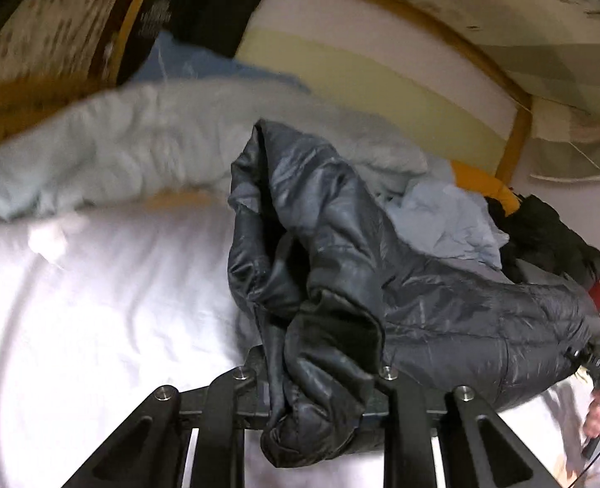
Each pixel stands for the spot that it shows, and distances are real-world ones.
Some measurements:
Prompt: Could you work out the distance between the spot at pixel x=236, y=384 and the spot at pixel x=405, y=228? Roughly is fine.
Response: about 57cm

Prompt: Quick check: how far is the spot at pixel x=273, y=370 from the spot at pixel x=453, y=89? Roughly is fine.
Response: about 137cm

Prompt: Measure how far the spot at pixel x=162, y=60 and the spot at pixel x=412, y=236 are from each other. Roughly is fine.
Response: about 104cm

Prompt: What's the camera depth reading for the spot at pixel x=236, y=384? Roughly is fine.
Response: about 7cm

Prompt: i need the depth for the spot at pixel x=273, y=370
Roughly is fine.
Response: about 8cm

